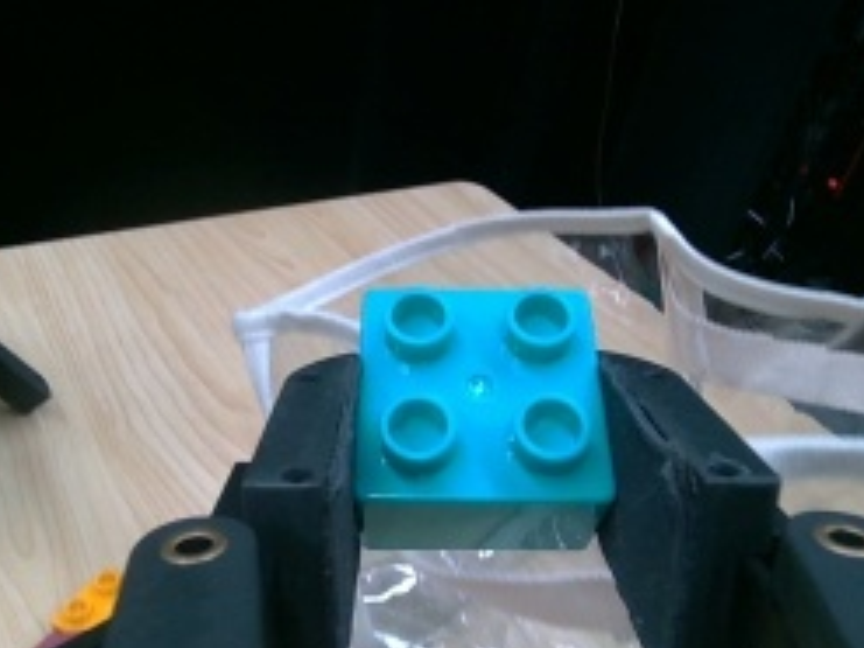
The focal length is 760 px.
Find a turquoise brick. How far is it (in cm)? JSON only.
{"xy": [480, 415], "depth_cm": 9.8}
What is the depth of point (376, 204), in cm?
67.3
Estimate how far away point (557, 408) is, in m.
0.095
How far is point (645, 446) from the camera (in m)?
0.083
